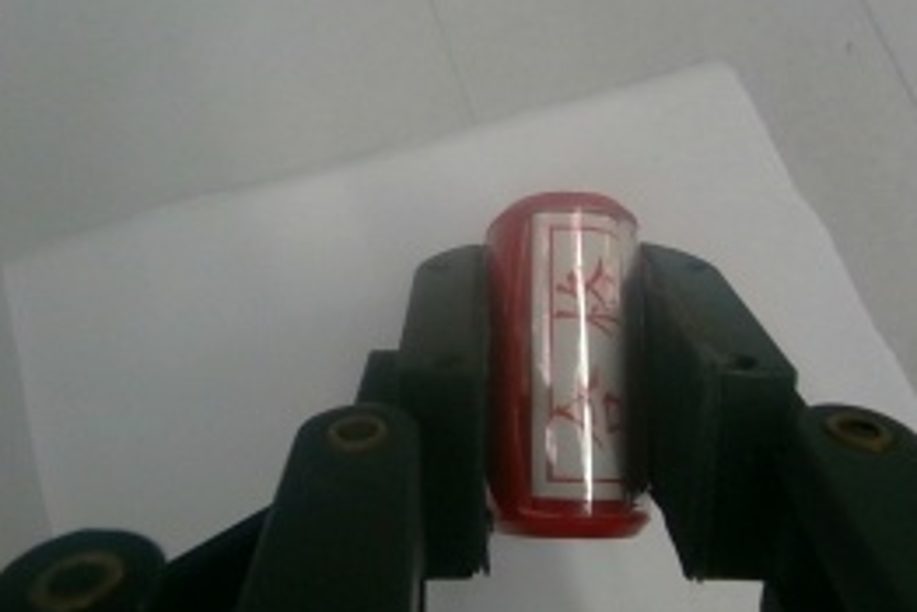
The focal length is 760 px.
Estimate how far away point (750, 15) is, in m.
0.163
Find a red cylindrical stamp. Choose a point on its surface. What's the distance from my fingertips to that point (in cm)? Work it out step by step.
Where the fingertips would meet: at (552, 312), depth ≈ 11.2 cm
Red cylindrical stamp: at (561, 239), depth ≈ 9.4 cm
Forward = object depth − fingertip depth = 9.4 − 11.2 = -1.8 cm
Right of the fingertips ≈ 0.0 cm
Down from the fingertips ≈ -1.0 cm
Distance = √(forward² + right² + down²) = √((-1.8)² + 0.0² + (-1.0)²) = 2.1 cm
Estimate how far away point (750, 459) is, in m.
0.073
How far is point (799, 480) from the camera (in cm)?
6.7
